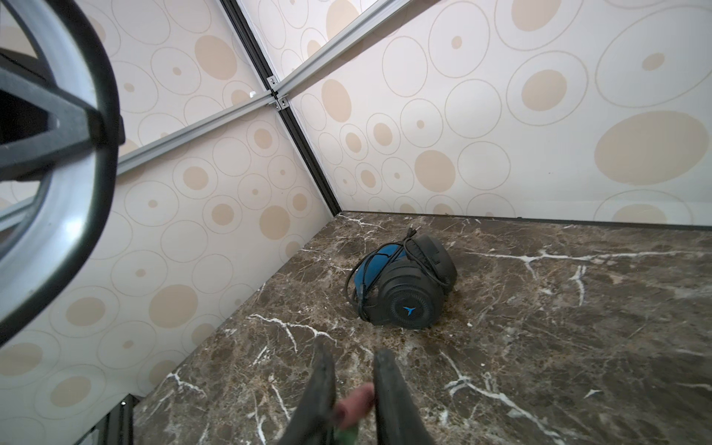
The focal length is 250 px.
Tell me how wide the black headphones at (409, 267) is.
17.3 cm

